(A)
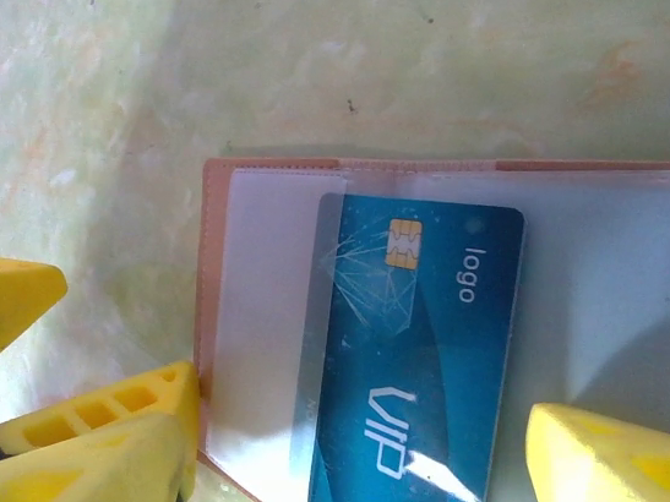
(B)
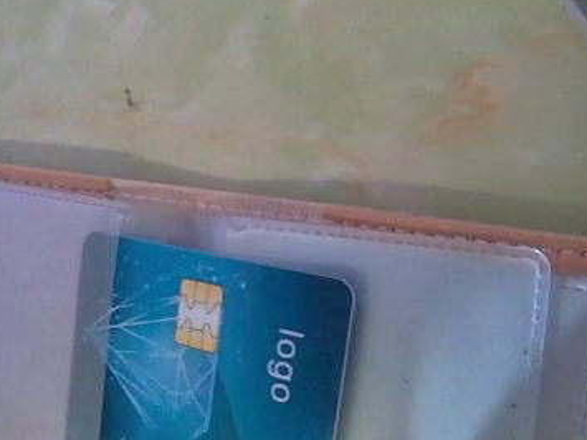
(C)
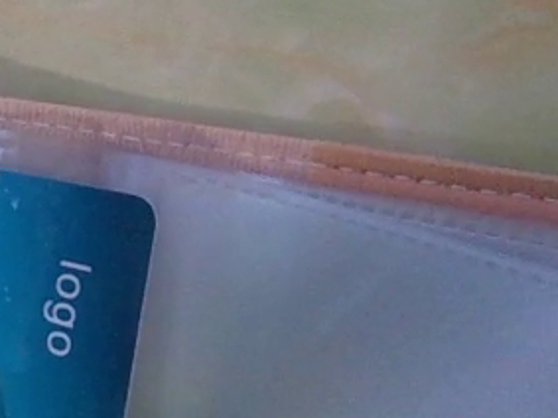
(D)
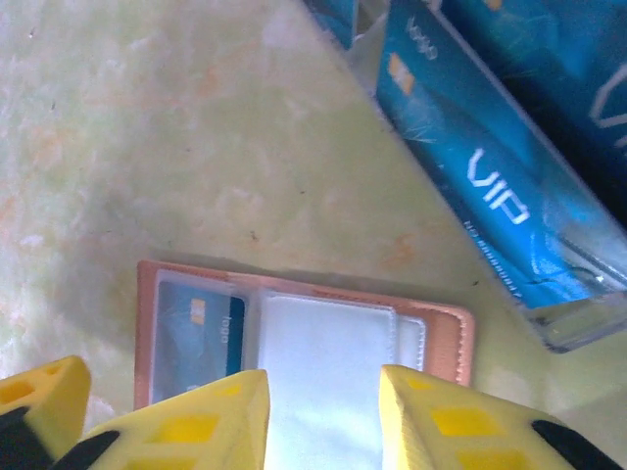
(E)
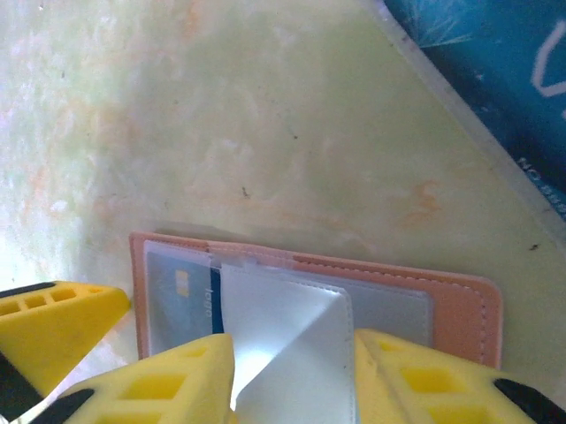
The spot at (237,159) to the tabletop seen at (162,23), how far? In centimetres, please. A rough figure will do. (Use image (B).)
~3 cm

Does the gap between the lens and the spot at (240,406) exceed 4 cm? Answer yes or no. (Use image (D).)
Yes

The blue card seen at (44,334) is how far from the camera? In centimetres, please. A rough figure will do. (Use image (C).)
~10 cm

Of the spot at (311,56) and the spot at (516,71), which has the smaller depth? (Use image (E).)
The spot at (516,71)

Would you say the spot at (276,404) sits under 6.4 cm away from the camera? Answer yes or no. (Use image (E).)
No

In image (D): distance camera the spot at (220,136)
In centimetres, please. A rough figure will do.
~18 cm

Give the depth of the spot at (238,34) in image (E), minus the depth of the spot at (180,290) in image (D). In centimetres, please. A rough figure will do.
-5 cm

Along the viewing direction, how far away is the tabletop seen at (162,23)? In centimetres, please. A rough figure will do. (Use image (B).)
~13 cm

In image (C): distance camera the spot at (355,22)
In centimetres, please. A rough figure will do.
~9 cm

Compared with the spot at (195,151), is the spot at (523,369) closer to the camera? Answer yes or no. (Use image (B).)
Yes

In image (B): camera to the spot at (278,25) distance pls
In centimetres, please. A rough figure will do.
~12 cm

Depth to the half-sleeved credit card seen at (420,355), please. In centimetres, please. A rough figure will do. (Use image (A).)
~11 cm

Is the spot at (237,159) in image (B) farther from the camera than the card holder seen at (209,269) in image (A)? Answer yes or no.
No

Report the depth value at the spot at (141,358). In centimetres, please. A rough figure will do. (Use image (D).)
~20 cm

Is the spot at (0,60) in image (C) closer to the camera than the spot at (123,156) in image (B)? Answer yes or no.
Yes

